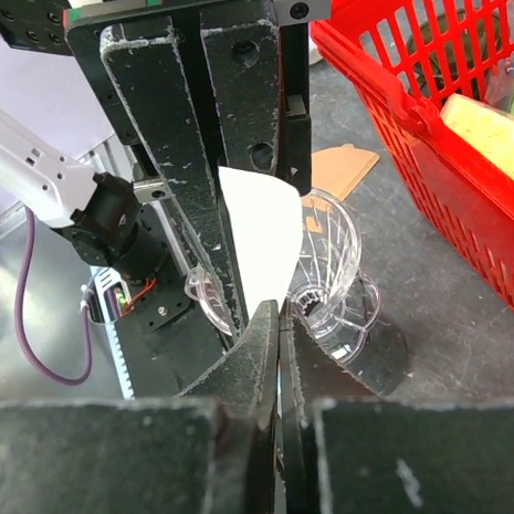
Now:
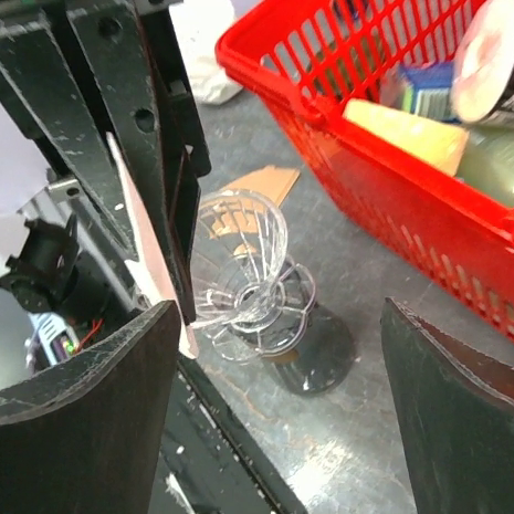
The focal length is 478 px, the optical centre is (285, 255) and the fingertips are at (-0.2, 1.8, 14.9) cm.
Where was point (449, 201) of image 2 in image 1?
out of view
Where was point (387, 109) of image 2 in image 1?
[496, 115]
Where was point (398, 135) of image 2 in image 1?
[505, 150]
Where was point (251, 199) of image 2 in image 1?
[327, 203]
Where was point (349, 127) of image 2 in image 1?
[452, 140]
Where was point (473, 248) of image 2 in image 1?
out of view
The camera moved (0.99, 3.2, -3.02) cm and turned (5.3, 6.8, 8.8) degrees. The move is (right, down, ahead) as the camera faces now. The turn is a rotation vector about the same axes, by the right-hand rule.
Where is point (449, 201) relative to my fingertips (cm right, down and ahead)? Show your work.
Match in image 1: out of view, so can't triangulate
Depth ≈ 23.8 cm
Right of the camera = (x - centre x) · depth / focal length = (449 - 285) · 23.8 / 478 = 8.2 cm
Down from the camera = (y - centre y) · depth / focal length = (201 - 255) · 23.8 / 478 = -2.7 cm
From the fingertips = (right, down, depth) - fingertips = (8.2, -2.7, 23.8) - (-0.2, 1.8, 14.9) = (8.4, -4.5, 8.9) cm
Would closing now pinch that exact spot? no
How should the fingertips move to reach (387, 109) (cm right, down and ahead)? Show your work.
Match in image 1: (496, 115)
Lens distortion: small
Without the rotation = (496, 115) rotated by (-5.3, -6.8, -8.8) degrees = (409, 142)
Shift in y = 142 - 109 = 33 px
Pixels from centre = 142 - 255 = -113 px
Depth = (focal length · move down - pixels from centre · move ahead) / shift = (478 · 3.2 - (-113) · (-3.02)) / 33 = (1529.6 - 341.26) / 33 = 1188.34 / 33 = 36.0 cm
Right of the camera = (x - centre x) · depth / focal length = (387 - 285) · 36.0 / 478 = 7.7 cm
Down from the camera = (y - centre y) · depth / focal length = (109 - 255) · 36.0 / 478 = -11.0 cm
From the fingertips = (right, down, depth) - fingertips = (7.7, -11.0, 36.0) - (-0.2, 1.8, 14.9) = (7.9, -12.8, 21.1) cm
Would closing now pinch that exact spot? no
